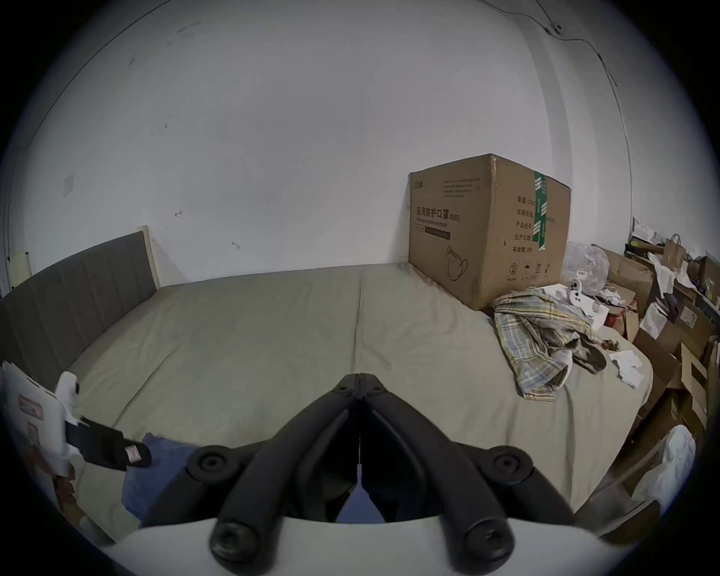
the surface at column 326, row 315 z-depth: 61.3 cm.
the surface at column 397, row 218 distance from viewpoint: 108.9 cm.
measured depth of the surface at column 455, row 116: 89.4 cm.
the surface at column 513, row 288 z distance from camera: 62.8 cm.
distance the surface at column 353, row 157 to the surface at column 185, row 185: 89.5 cm.
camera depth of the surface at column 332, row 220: 102.3 cm.
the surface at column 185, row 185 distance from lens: 77.0 cm.
